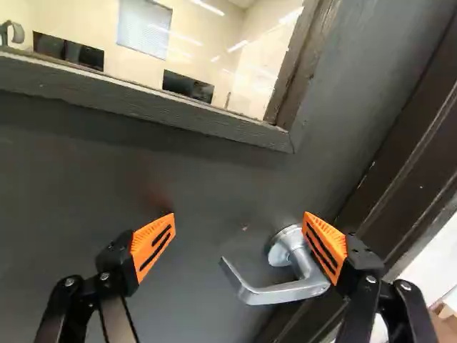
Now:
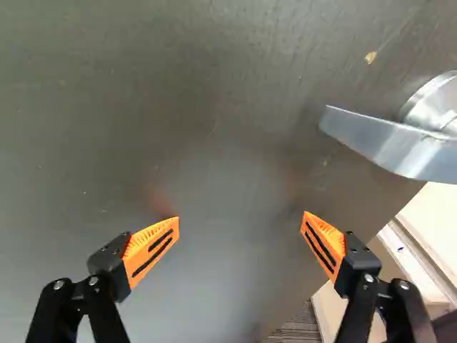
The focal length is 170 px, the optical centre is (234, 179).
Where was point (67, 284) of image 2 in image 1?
on the gripper
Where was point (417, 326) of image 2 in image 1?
on the gripper
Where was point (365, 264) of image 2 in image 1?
on the gripper
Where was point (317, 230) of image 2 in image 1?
moved
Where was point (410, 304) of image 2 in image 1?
on the gripper
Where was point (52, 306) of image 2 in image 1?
on the gripper
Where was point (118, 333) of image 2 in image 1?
on the gripper
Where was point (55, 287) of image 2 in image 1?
on the gripper
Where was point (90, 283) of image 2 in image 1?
on the gripper
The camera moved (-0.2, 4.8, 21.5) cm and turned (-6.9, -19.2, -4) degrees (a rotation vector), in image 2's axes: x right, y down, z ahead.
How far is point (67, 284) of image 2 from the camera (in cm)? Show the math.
In image 1: it moves with the camera, so can't triangulate
Depth by eye ≈ 9.8 cm
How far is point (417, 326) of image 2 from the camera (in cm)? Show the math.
In image 1: it moves with the camera, so can't triangulate
Depth by eye ≈ 7.5 cm
